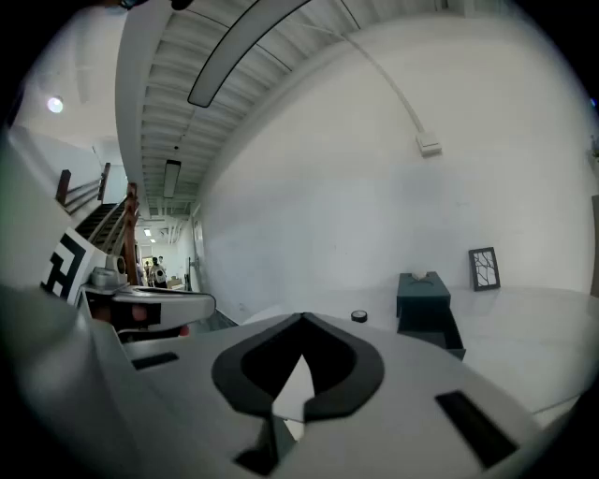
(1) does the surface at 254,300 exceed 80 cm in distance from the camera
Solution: Yes
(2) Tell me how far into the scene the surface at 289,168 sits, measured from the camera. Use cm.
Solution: 79 cm
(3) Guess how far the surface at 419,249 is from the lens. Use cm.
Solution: 45 cm
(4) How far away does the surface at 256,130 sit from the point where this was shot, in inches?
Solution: 38 in
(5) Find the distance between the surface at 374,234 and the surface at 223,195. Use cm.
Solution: 147 cm
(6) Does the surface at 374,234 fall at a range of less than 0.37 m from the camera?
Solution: No
